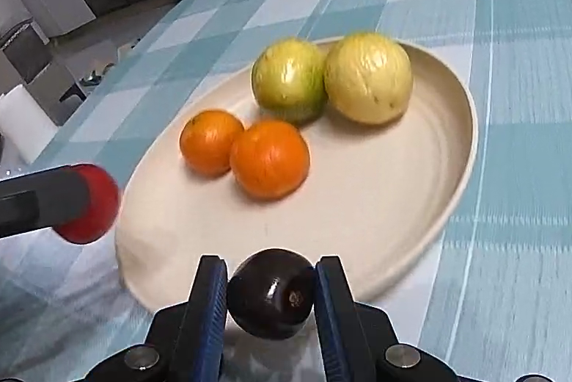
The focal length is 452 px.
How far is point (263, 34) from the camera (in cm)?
40.3
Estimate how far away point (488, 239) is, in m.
0.17
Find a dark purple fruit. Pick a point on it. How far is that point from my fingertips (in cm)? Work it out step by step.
Where the fingertips would meet: pixel (271, 286), depth: about 12.9 cm
Dark purple fruit: pixel (271, 294), depth: about 11.1 cm
Forward = object depth - fingertip depth = 11.1 - 12.9 = -1.8 cm
Right of the fingertips: about 0.0 cm
Down from the fingertips: about -0.3 cm
Straight-line distance = sqrt(forward^2 + right^2 + down^2) = sqrt((-1.8)^2 + 0.0^2 + (-0.3)^2) = 1.8 cm
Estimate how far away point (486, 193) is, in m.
0.18
